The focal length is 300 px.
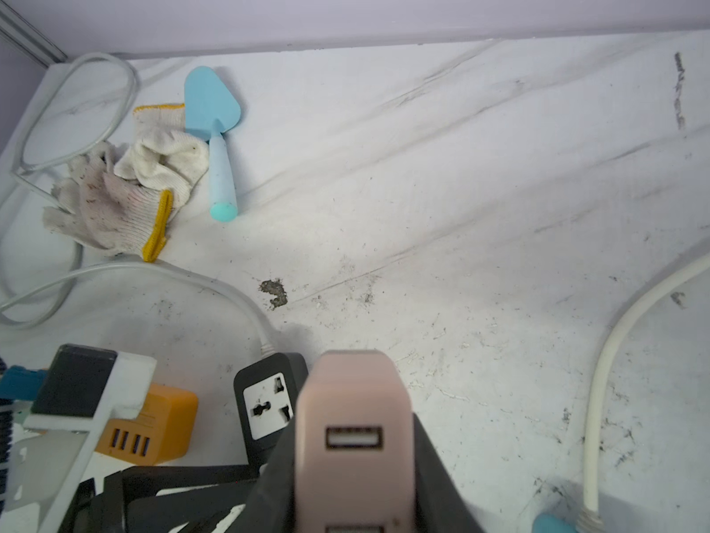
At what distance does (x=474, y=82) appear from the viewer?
0.290 meters

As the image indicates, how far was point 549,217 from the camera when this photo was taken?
242 millimetres

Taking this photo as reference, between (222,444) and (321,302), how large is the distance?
5.39 inches

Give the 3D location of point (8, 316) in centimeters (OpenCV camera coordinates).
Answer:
(-41.4, 5.6, 35.3)

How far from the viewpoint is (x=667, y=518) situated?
0.183 m

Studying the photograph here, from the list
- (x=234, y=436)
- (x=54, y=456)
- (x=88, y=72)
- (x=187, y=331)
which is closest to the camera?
(x=54, y=456)

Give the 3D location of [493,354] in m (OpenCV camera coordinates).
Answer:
(0.102, 0.060, 0.226)

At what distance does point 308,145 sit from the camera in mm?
316

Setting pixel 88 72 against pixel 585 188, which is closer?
pixel 585 188

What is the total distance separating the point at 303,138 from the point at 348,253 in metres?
0.136

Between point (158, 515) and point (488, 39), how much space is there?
0.436m

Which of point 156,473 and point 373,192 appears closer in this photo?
point 156,473

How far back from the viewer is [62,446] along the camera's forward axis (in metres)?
0.150

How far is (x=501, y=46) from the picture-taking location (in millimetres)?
295

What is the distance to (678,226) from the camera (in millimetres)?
220

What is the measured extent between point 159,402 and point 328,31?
15.73 inches

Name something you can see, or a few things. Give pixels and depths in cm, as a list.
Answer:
- plug [355,405]: 6.5 cm

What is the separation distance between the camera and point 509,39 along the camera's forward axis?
29.5cm
